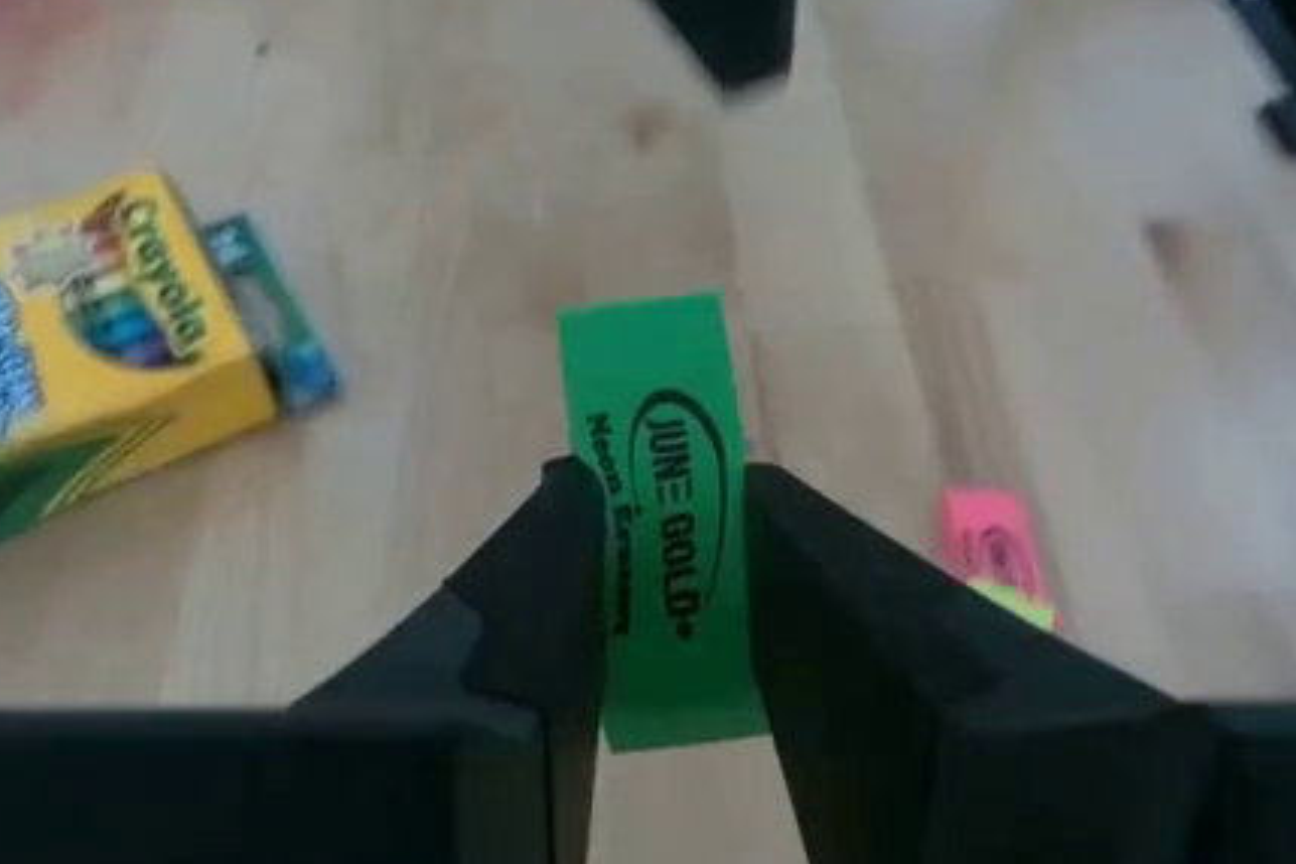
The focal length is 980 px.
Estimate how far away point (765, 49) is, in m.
0.144
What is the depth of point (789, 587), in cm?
8.5
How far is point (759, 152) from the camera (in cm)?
32.5
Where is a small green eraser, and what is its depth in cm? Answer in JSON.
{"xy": [663, 515], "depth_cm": 10.2}
